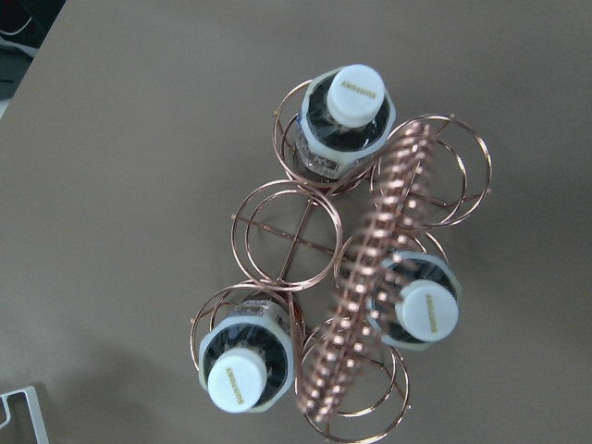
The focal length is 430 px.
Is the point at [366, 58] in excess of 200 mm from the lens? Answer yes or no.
yes
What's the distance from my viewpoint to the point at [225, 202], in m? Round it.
0.46 m
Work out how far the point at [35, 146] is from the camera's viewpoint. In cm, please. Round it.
48 cm
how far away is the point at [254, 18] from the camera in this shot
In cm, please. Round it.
47 cm
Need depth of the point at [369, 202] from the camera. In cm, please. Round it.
45 cm
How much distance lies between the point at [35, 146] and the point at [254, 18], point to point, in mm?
282 mm
